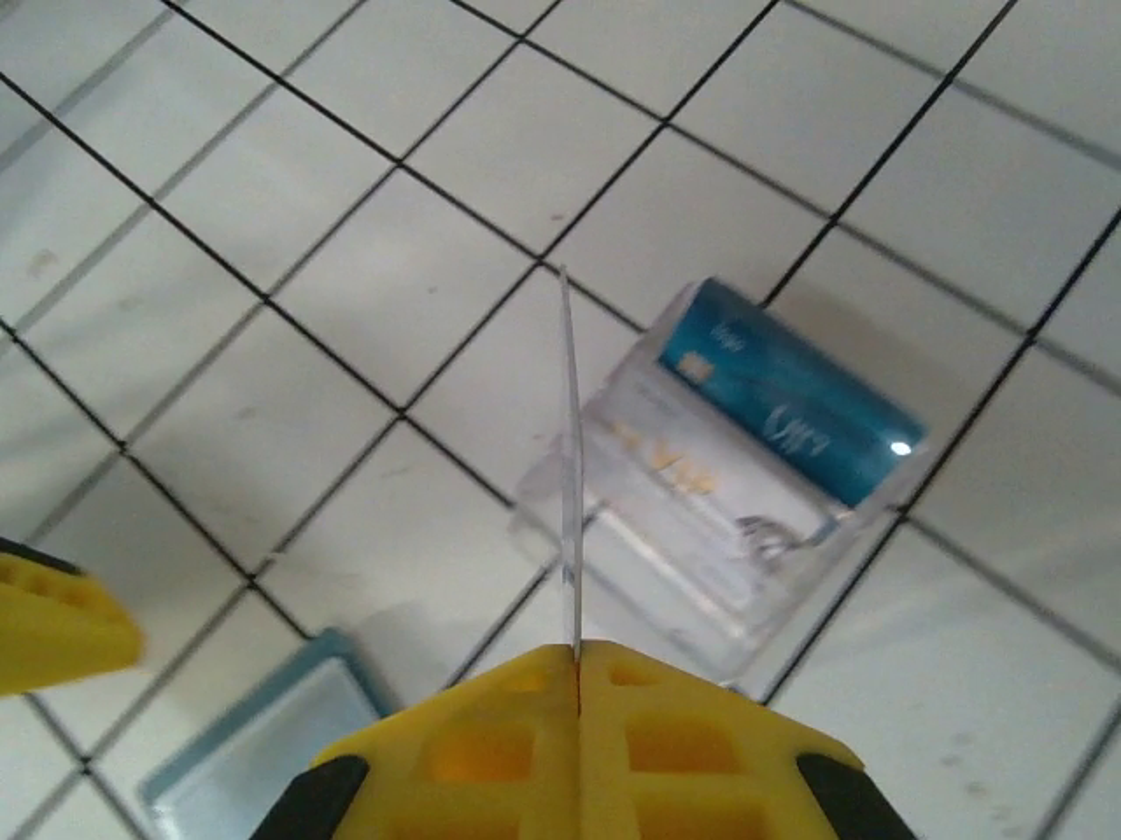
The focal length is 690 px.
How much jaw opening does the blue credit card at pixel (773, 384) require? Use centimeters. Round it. 4 cm.
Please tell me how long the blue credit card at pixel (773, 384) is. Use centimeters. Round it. 9 cm.
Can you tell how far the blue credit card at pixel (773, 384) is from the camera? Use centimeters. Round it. 24 cm.
